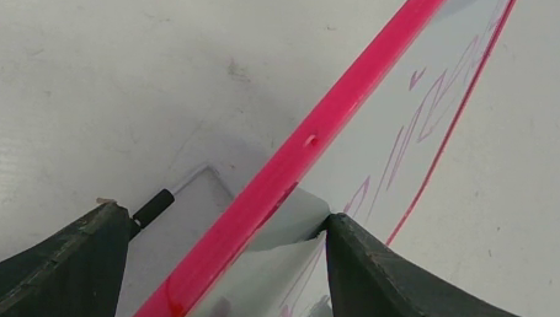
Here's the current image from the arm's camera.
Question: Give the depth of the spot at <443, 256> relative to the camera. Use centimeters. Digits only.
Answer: 48.3

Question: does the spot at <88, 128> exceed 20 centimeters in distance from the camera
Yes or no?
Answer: Yes

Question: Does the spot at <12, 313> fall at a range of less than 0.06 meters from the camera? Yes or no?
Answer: No

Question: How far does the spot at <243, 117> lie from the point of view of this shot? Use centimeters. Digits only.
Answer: 37.1

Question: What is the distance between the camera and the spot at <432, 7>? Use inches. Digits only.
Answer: 4.8

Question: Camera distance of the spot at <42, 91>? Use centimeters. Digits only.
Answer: 29.1

